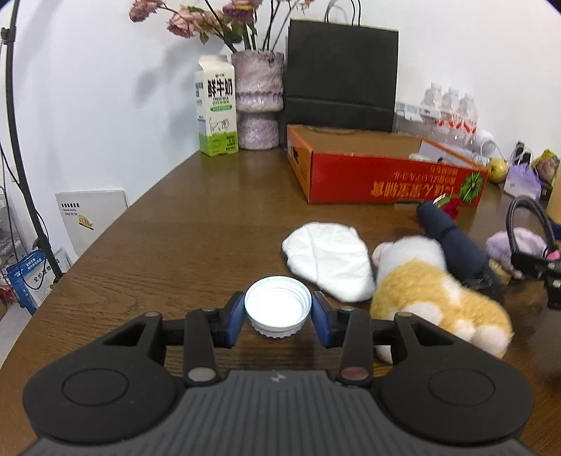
viewer distance to the white bottle cap at pixel column 278, row 305: 14.5 cm
distance from camera to the point at column 423, row 331: 8.3 cm
est. distance the milk carton at pixel column 216, row 109 to the point at column 91, row 58: 58.3 cm
the milk carton at pixel column 216, row 109 z distance from camera: 50.7 cm
farther from lens, the yellow-and-white plush toy at pixel column 435, row 291 or the point at column 156, row 156: the point at column 156, row 156
the yellow-and-white plush toy at pixel column 435, row 291–the point at column 423, row 331 distance: 5.2 cm
the point at column 144, row 284 camera depth: 20.9 cm
range the white bottle cap at pixel column 278, row 305 to the point at column 156, row 156: 76.0 cm
